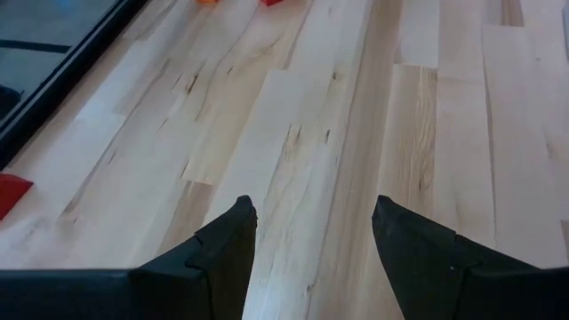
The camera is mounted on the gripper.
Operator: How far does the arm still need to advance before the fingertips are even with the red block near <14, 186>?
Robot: Approximately 5.6 inches.
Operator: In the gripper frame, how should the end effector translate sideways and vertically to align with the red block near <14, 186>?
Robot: Shift 10.3 inches to the left and 2.2 inches down.
